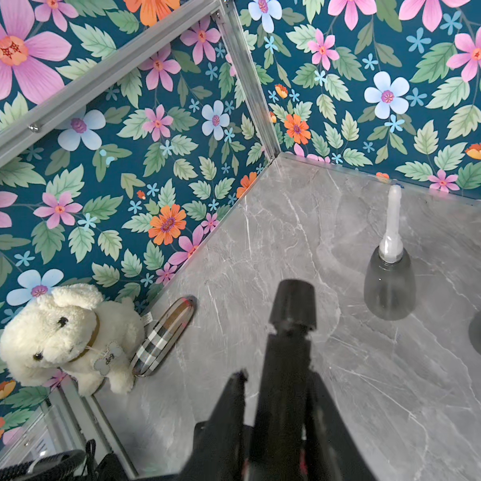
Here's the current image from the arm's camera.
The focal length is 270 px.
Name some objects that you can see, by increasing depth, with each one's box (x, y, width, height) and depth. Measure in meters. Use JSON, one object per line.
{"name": "gray squeeze bottle", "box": [364, 185, 52, 136], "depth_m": 0.403}
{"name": "plaid fabric case", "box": [131, 298, 64, 78], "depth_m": 0.540}

